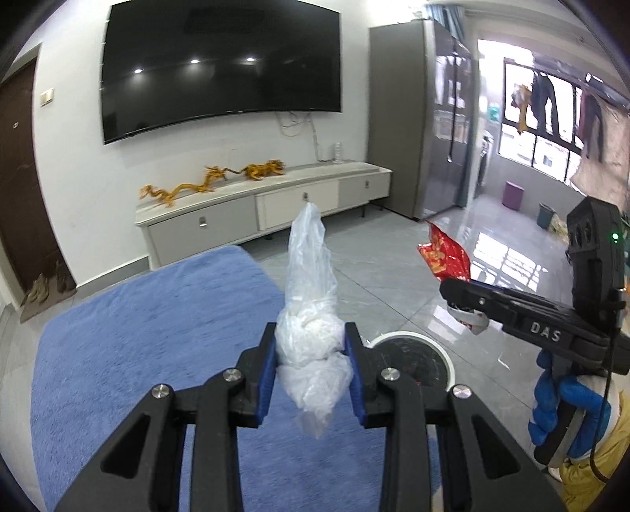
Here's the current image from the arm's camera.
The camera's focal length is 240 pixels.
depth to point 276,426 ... 9.2 in.
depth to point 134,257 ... 46.9 in.
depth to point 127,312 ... 14.4 in.
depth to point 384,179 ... 71.6 in.
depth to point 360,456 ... 7.9 in.
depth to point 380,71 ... 57.6 in.
